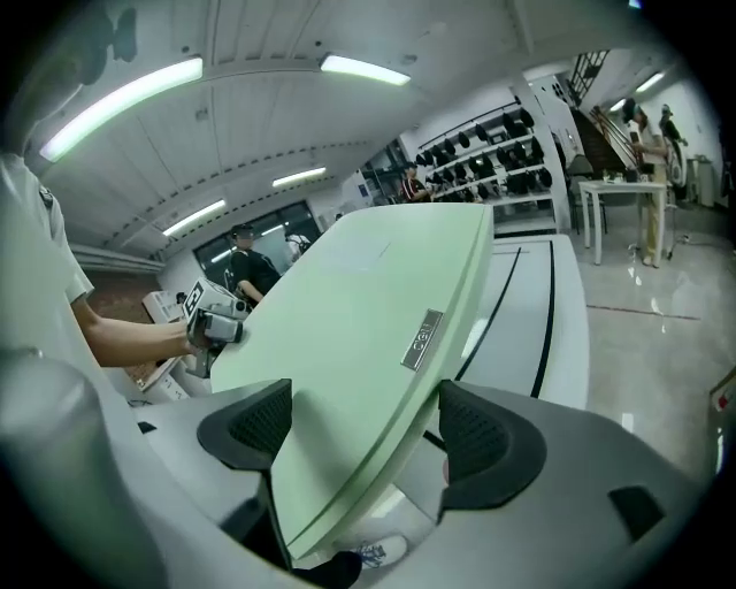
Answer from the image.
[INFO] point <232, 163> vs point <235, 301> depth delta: 1.7m.
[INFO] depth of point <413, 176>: 2.6m.
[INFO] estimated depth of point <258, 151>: 2.0m.
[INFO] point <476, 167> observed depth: 2.0m.
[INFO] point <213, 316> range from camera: 0.2m.
